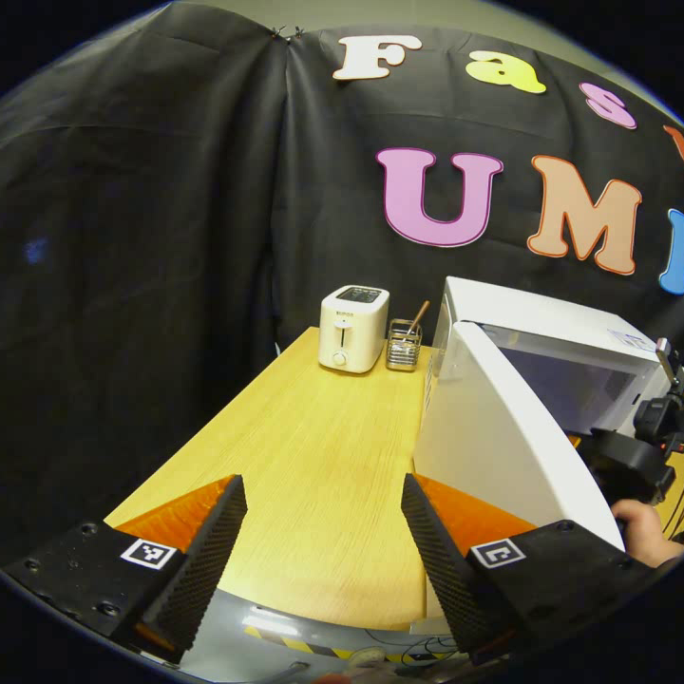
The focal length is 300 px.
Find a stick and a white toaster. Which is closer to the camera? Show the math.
Stick: pixel (420, 313), depth ~ 72.4 cm
White toaster: pixel (352, 327), depth ~ 61.4 cm
Compare the depths: 61.4 < 72.4
Closer: white toaster
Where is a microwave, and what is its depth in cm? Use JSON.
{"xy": [554, 323], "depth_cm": 32.7}
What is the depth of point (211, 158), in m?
0.510
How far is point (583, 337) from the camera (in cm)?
28.7
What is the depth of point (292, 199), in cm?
77.1
